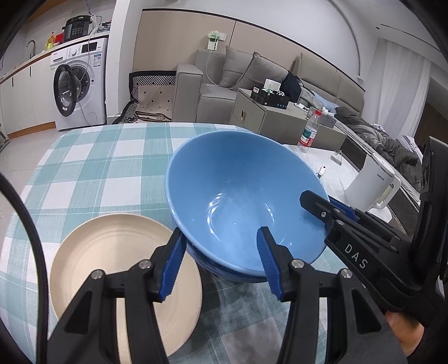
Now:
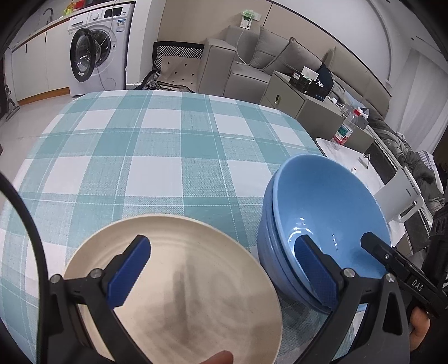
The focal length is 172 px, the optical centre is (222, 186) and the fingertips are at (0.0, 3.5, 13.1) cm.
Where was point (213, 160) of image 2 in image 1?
[165, 176]
